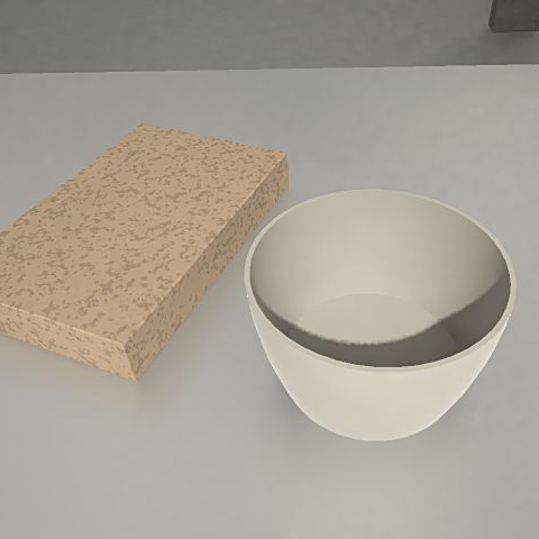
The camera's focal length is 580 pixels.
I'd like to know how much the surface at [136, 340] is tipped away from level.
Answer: 89 degrees
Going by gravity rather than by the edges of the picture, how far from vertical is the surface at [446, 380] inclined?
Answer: 6 degrees
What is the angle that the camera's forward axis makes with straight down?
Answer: 48 degrees
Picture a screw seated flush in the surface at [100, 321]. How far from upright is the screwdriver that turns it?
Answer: 0 degrees
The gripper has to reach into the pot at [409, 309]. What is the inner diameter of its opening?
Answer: 12.3 cm
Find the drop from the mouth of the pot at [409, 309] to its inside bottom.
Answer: 6.7 cm
